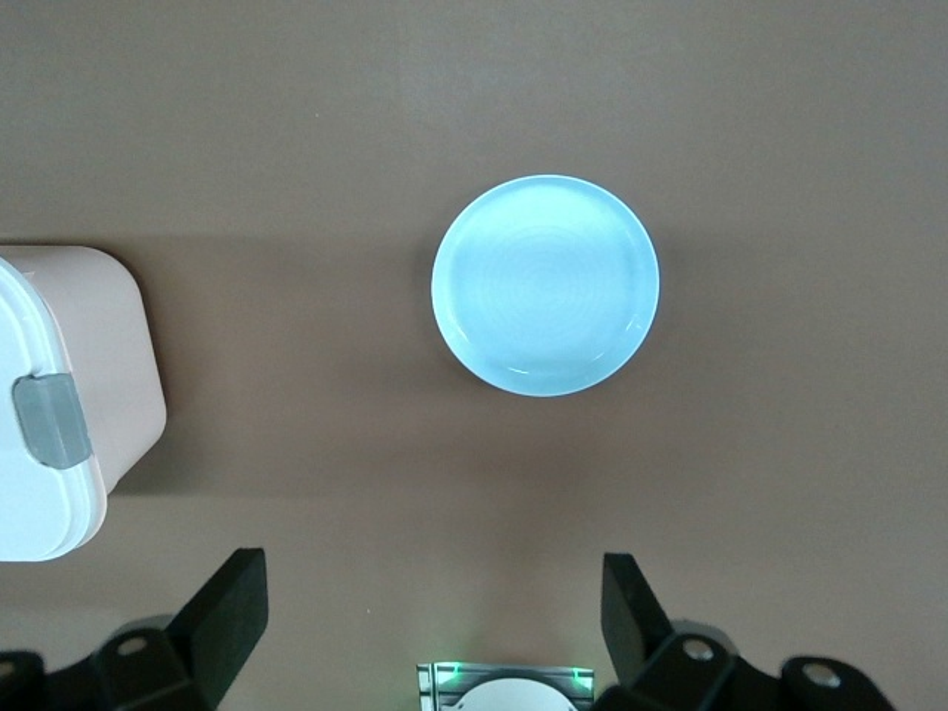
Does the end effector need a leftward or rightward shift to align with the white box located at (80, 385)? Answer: left
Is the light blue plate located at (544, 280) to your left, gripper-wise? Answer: nope
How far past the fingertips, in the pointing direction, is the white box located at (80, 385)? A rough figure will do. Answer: about 9 inches
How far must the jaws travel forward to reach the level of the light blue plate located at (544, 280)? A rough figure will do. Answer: about 13 inches
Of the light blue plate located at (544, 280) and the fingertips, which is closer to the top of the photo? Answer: the light blue plate located at (544, 280)
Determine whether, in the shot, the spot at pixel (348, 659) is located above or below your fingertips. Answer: below
